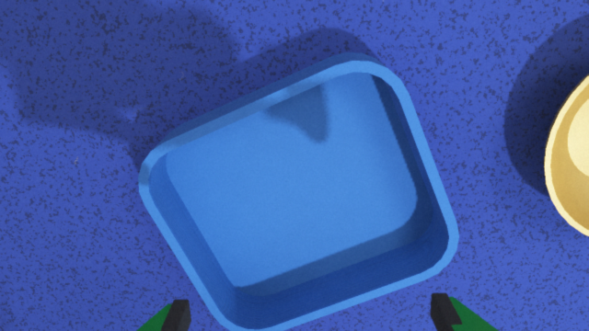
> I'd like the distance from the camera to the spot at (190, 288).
It's roughly 314 millimetres from the lens.
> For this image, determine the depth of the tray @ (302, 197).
It's roughly 285 millimetres from the lens.
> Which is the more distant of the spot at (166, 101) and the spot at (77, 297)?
the spot at (77, 297)
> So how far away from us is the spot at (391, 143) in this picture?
The spot at (391, 143) sits about 272 millimetres away.
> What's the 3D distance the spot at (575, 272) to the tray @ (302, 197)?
Looks like 191 millimetres.
